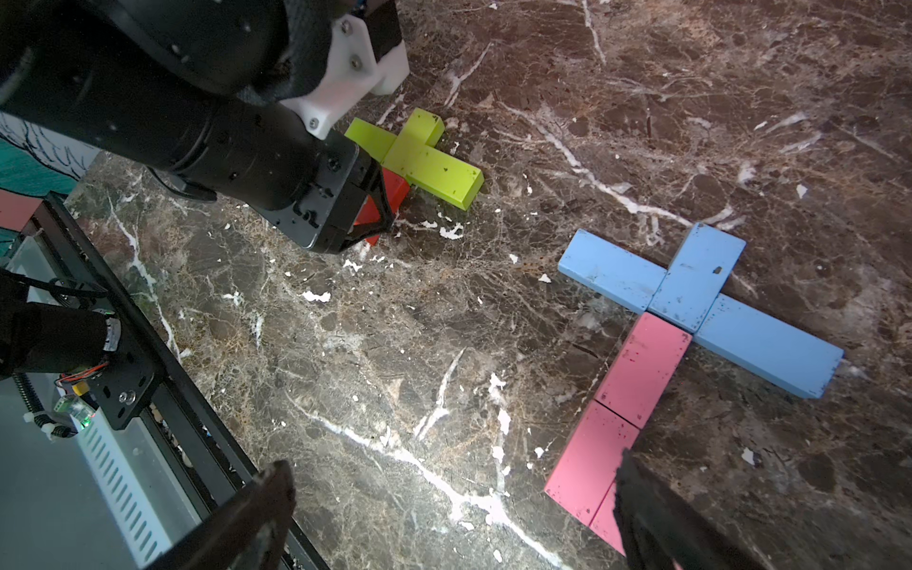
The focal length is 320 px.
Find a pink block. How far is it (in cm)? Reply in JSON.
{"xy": [638, 376], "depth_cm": 19.3}
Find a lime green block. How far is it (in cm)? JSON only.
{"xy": [375, 139], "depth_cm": 29.9}
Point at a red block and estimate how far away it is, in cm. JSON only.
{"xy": [397, 186], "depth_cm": 28.0}
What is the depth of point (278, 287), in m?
0.311
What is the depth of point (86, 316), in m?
0.332
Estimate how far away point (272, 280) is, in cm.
31.5
